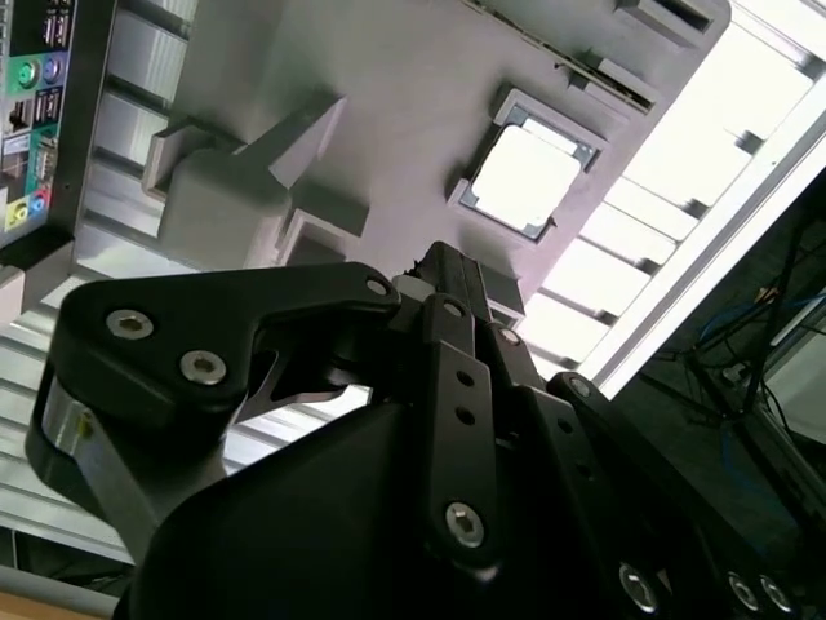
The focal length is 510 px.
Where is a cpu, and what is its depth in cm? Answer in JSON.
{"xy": [522, 177], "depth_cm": 25.0}
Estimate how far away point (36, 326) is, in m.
0.330
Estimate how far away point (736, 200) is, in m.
0.274
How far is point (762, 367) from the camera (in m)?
1.031
